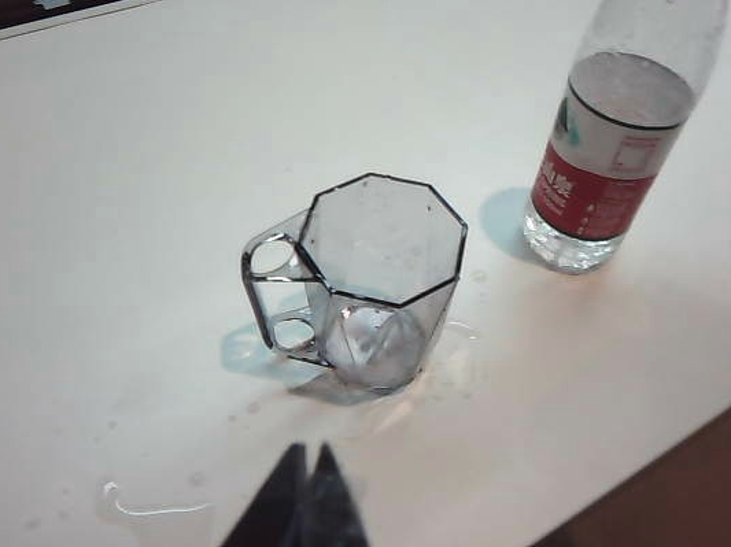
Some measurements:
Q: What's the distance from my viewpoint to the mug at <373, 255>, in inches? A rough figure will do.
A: Approximately 14 in.
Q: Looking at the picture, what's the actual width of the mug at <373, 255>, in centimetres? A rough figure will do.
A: Approximately 10 cm.
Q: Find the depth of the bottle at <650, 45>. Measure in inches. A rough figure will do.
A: Approximately 12 in.
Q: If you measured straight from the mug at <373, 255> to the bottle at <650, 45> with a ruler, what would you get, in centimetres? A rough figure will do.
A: Approximately 18 cm.
